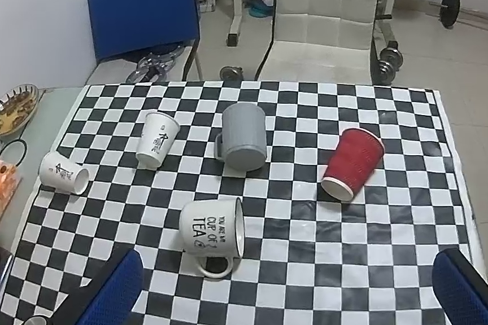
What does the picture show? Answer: Several cups and mugs lie or stand on a table with a black-and-white checkered cloth, with chairs behind it.
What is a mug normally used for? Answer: It is used for drinking beverages such as tea or coffee.
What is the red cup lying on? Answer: The checkered cloth.
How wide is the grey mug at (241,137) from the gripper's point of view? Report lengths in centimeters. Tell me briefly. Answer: I'd say 8.2 cm.
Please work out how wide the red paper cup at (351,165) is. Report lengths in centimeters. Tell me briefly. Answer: About 8.0 cm.
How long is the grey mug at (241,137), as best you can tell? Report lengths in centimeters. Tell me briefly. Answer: Best guess, 13.3 cm.
